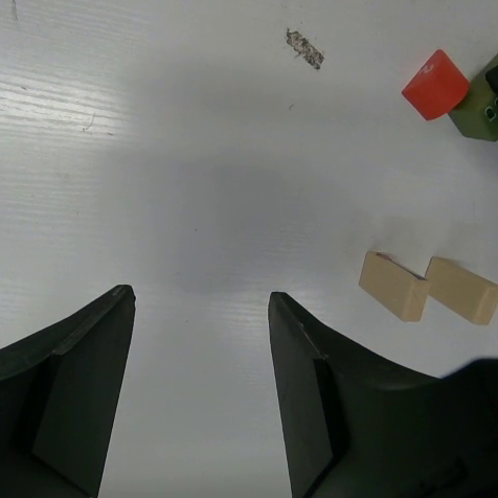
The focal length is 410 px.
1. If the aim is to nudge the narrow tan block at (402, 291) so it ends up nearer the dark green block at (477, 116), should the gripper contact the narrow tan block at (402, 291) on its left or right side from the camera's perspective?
Left
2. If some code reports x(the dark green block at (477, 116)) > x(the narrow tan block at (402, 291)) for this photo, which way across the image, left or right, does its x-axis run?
Right
